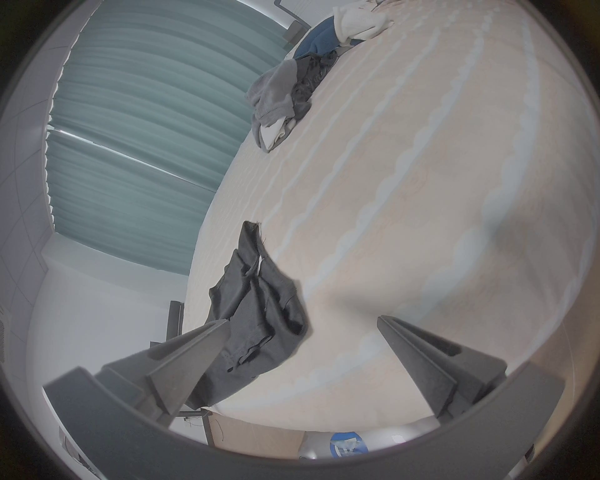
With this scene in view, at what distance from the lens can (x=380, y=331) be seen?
0.086m

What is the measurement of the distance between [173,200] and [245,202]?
67.20 inches

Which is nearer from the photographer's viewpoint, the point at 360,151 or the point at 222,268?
the point at 360,151

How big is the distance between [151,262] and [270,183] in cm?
272.9

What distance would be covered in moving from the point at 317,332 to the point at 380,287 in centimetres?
6.8

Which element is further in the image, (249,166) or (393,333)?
(249,166)

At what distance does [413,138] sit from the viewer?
0.351ft

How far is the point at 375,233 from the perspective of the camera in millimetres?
117

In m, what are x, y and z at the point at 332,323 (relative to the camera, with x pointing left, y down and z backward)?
(-0.027, 0.067, -0.121)

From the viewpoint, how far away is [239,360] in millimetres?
176

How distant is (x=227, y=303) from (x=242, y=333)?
3.35 inches

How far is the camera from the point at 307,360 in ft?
0.411

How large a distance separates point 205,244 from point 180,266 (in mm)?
1928

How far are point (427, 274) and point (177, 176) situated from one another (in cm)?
195.1

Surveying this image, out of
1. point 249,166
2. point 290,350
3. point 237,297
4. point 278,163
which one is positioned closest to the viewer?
point 290,350

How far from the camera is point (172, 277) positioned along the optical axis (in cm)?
210.2

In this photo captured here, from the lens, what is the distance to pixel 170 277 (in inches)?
81.89

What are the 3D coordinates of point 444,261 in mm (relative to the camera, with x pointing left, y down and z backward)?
(-84, 12, -74)

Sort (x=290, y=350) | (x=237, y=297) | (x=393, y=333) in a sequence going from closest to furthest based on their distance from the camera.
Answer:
(x=393, y=333), (x=290, y=350), (x=237, y=297)

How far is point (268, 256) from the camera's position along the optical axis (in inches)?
8.98

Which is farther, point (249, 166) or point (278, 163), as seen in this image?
point (249, 166)

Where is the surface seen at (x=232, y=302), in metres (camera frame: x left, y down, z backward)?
(0.109, 0.101, -0.244)

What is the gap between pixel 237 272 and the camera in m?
0.272
